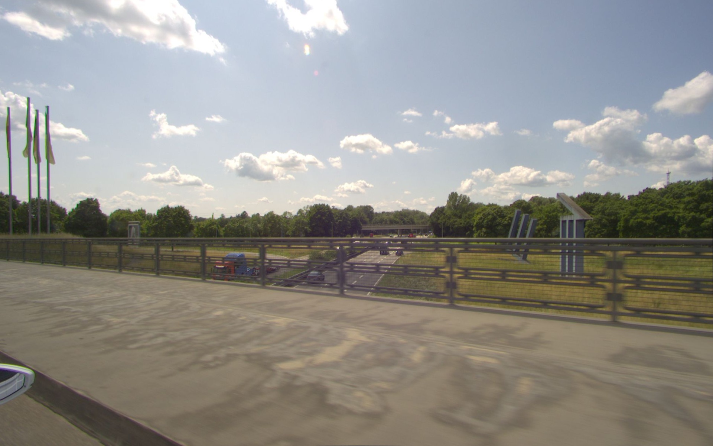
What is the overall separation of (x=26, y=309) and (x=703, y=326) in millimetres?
30047

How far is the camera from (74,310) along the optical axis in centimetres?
592

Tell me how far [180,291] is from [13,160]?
69.3 metres

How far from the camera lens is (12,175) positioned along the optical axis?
55.5 m

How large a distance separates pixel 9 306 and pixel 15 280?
4.45m

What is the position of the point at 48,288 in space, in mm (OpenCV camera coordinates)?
(-7063, 1280, 8335)

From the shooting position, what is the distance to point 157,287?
26.7ft

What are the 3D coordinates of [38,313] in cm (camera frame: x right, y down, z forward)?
(-502, 126, 575)

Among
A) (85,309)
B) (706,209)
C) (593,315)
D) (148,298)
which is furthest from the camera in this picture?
(706,209)

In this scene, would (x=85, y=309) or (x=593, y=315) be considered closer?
(x=85, y=309)

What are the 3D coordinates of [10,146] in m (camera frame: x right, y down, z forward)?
(-52.87, -12.20, 55.61)

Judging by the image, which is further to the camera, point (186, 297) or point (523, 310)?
point (523, 310)

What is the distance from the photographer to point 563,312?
2974cm

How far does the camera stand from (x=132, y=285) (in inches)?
331

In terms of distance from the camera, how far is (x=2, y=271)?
38.6 feet

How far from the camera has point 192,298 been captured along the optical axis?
6781 mm

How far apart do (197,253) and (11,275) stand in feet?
19.9

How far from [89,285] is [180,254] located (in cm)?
212

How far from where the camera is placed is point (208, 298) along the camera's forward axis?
681 cm

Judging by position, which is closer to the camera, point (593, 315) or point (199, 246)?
point (199, 246)

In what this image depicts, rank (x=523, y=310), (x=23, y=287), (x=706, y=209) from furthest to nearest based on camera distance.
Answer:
(x=706, y=209), (x=523, y=310), (x=23, y=287)

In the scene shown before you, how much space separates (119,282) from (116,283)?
78 millimetres

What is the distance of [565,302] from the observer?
127ft
